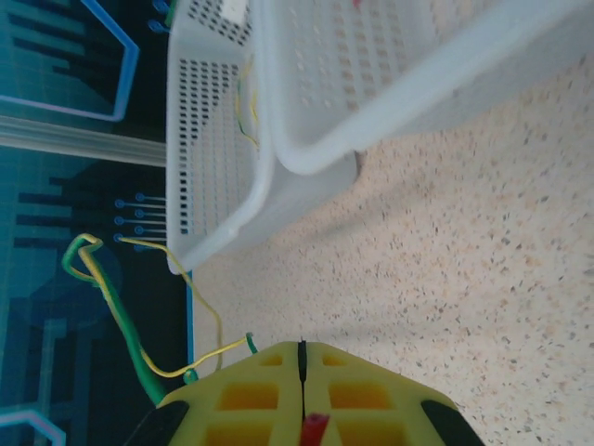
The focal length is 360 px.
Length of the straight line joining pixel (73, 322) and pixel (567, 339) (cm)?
73.7

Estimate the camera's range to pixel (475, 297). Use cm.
20.5

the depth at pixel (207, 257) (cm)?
30.6

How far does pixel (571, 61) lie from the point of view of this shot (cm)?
17.0

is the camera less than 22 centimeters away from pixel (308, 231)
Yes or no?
no

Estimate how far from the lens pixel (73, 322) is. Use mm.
658

